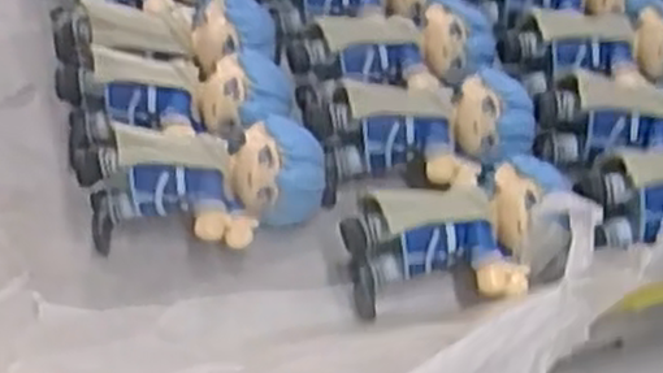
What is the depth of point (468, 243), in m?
0.244
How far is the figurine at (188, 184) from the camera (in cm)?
26.0
